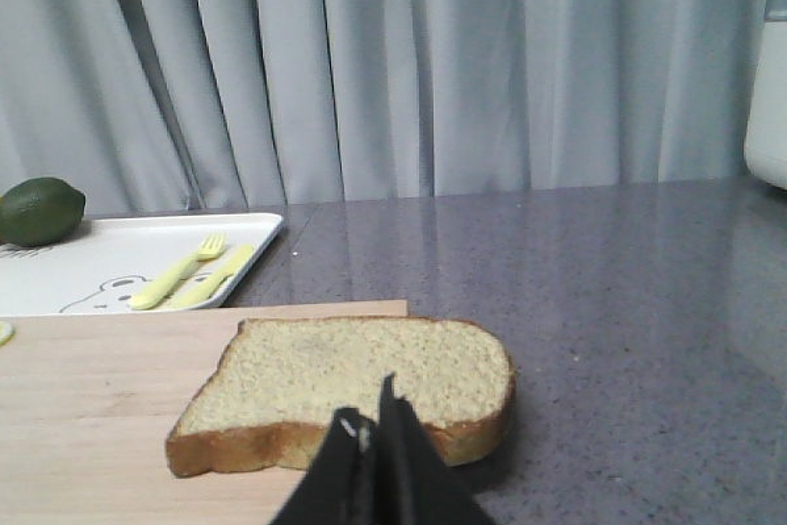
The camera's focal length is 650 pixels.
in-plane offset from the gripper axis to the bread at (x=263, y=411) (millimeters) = left 46; down 77
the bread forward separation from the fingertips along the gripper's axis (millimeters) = 136
